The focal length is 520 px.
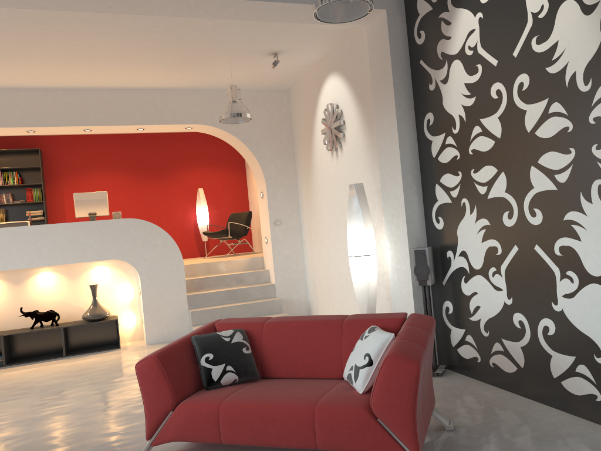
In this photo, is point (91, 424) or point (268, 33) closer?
point (91, 424)

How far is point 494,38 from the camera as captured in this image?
3782 mm

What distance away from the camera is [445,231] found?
4535mm

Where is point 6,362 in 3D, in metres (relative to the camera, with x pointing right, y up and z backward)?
(-3.73, -1.73, -6.61)

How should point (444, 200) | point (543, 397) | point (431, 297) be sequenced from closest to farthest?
point (543, 397), point (444, 200), point (431, 297)

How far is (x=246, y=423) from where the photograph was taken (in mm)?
2991

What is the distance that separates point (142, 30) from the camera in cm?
522

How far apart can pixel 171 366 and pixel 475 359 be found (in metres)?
2.49

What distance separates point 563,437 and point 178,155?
863cm

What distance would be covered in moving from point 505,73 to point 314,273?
444 cm

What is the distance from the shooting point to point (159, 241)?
719cm

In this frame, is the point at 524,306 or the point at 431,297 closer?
the point at 524,306

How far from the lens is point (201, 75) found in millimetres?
6828

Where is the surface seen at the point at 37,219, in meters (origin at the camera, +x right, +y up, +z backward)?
(-4.60, 0.10, -9.10)

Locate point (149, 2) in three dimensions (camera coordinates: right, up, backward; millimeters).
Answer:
(-1215, 1791, -4185)

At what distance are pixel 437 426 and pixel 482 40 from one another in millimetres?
2784

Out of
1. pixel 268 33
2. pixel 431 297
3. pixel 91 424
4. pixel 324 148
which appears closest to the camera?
pixel 91 424

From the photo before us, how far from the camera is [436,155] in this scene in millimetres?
4561

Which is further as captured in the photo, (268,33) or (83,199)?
(83,199)

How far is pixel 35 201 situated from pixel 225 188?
346 centimetres

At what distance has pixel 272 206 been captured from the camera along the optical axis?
7764 mm

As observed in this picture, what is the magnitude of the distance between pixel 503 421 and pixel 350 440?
1231mm

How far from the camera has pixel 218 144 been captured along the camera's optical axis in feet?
34.7
